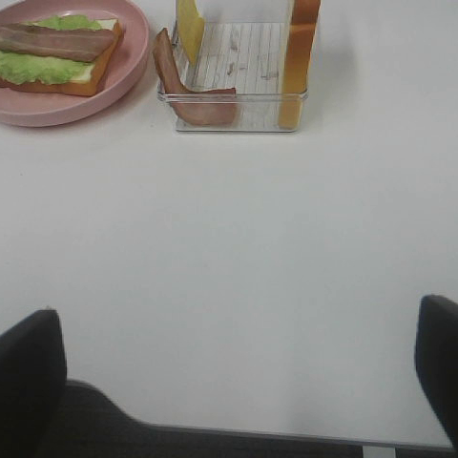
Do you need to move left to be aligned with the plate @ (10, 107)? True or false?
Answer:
true
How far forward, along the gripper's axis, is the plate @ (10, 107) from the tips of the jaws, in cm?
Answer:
around 38.6 centimeters
